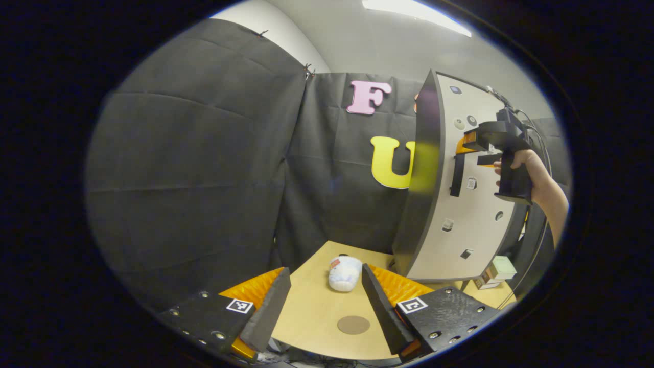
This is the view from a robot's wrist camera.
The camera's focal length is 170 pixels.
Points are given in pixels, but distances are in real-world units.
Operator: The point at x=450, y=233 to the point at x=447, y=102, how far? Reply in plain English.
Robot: The Euclidean distance from the point at x=450, y=233 to the point at x=447, y=102 measures 47.1 cm.
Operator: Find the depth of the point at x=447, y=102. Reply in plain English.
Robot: The point at x=447, y=102 has a depth from the camera of 34.2 cm.
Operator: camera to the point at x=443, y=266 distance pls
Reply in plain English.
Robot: From the look of it, the point at x=443, y=266 is 38.9 cm from the camera.
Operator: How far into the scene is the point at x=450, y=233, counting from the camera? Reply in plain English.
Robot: The z-distance from the camera to the point at x=450, y=233 is 37.9 cm.
